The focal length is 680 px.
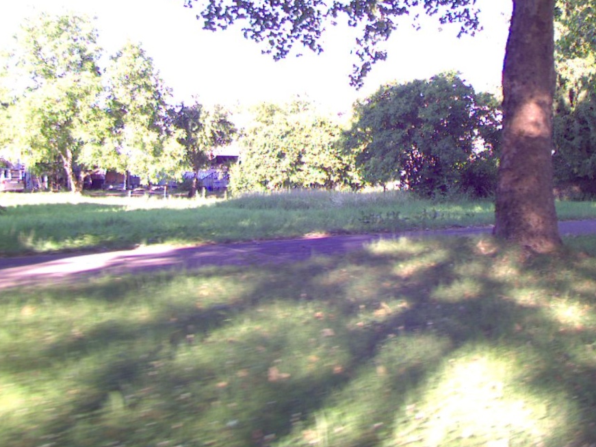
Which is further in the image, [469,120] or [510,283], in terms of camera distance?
[469,120]

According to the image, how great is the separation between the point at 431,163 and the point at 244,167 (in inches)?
690

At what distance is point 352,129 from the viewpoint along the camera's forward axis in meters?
36.9

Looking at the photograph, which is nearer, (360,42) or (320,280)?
(320,280)

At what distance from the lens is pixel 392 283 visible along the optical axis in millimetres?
7484

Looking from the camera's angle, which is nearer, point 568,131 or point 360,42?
point 360,42

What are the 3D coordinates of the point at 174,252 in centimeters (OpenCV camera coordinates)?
(-190, 43, 1047)

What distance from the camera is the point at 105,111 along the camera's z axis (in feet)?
153

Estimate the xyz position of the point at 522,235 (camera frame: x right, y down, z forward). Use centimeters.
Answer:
(326, 17, 994)

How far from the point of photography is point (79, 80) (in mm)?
44597

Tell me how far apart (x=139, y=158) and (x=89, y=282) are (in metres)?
40.9

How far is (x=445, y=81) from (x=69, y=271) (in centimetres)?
2850

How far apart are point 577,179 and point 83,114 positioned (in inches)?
1310

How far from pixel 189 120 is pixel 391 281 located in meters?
46.7

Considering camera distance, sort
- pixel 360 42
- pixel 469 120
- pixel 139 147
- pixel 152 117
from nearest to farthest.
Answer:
pixel 360 42 < pixel 469 120 < pixel 139 147 < pixel 152 117

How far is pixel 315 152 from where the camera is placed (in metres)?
50.8

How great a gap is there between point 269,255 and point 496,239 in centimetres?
339

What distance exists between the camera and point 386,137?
34.5 m

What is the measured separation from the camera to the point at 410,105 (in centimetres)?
3520

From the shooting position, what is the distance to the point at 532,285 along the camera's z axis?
25.5 feet

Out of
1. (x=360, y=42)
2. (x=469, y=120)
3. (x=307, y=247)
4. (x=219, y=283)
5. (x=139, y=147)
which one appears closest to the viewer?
(x=219, y=283)

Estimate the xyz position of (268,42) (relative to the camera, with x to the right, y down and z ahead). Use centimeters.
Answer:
(-69, -412, 1580)

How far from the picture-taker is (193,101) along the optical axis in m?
54.6
